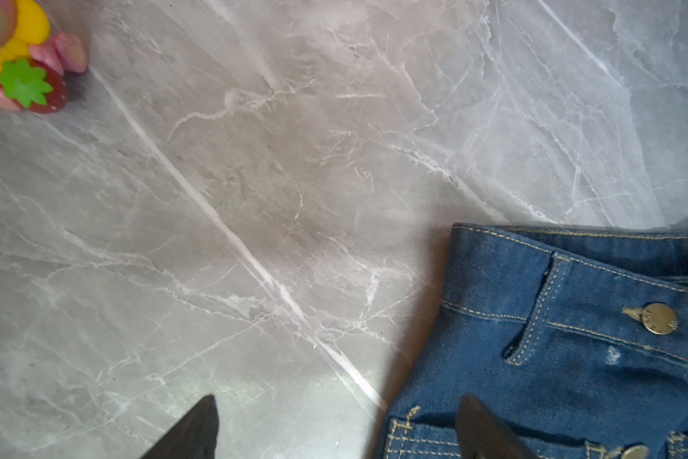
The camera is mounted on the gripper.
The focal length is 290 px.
Would rotating the camera to the right push the small colourful toy seen at (4, 52) further from the centre of view?
Yes
Laying a cloth over one half of the frame, right or left, which half leaves the small colourful toy seen at (4, 52) uncovered?
Right
